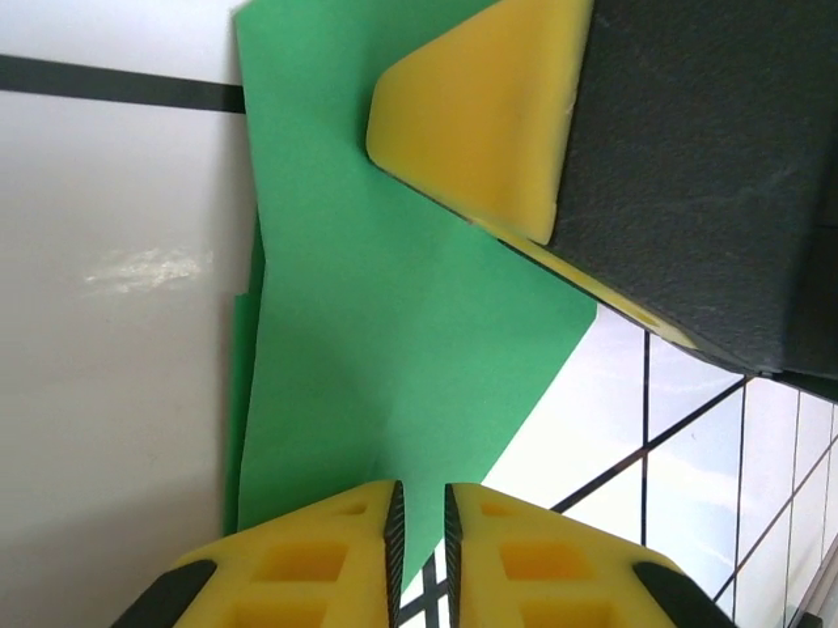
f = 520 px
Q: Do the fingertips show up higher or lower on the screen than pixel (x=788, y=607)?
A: Higher.
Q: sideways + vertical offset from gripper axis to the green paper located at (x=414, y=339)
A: 2 millimeters to the left, then 23 millimeters up.
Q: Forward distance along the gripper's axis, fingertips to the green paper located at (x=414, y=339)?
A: Around 21 millimeters.
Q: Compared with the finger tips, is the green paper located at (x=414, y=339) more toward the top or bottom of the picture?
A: Top.
